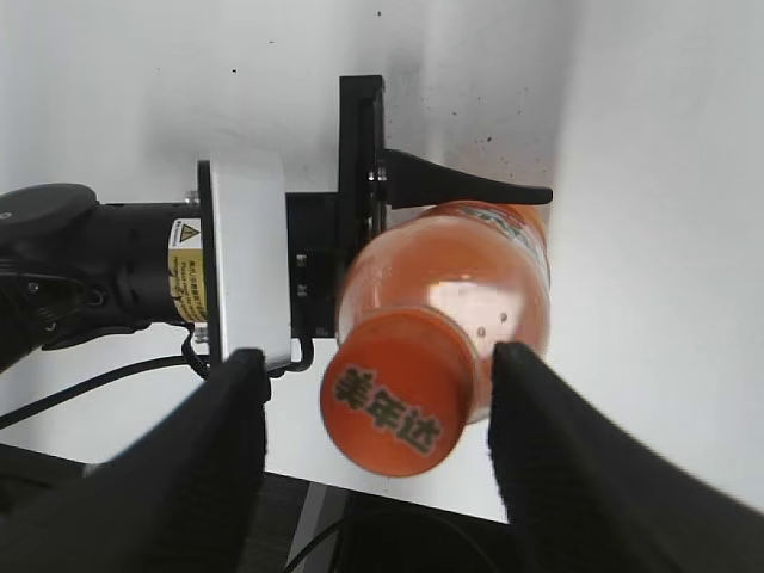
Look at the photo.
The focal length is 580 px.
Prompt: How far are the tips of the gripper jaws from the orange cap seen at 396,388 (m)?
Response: About 0.020 meters straight-line.

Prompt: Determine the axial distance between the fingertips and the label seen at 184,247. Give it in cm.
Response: Approximately 11.2 centimeters.

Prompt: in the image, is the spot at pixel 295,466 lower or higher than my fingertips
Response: The spot at pixel 295,466 is lower in the image.

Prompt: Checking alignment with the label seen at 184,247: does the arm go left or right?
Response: Easy: left.

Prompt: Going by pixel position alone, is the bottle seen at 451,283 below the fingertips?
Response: No.

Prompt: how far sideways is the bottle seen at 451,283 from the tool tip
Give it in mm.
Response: Roughly 16 millimeters right for the bottle seen at 451,283.

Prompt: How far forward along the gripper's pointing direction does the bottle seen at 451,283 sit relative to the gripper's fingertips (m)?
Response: That'd be 0.012 meters.

